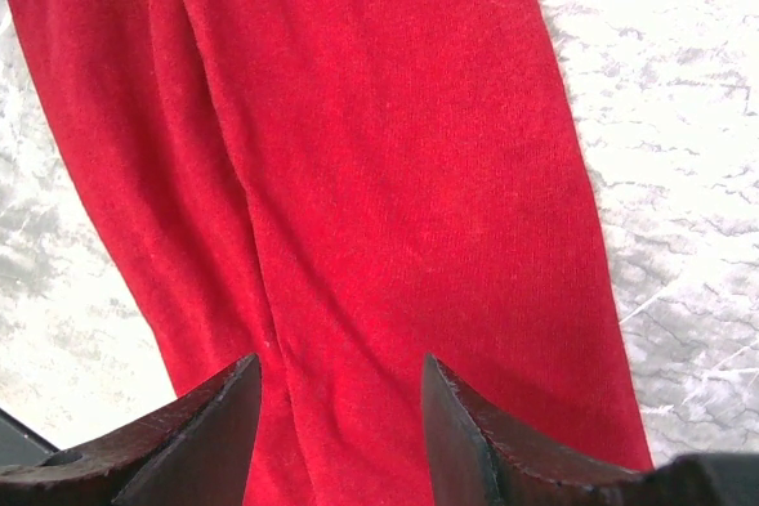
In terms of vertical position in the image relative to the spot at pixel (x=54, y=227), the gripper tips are further down.
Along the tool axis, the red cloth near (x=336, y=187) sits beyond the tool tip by 9cm.
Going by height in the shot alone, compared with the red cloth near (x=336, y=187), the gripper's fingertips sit lower.
